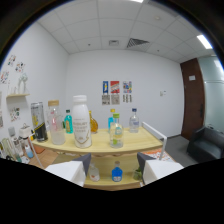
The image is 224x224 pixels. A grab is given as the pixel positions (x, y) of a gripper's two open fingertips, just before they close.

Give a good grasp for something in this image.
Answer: [[110, 169], [123, 168]]

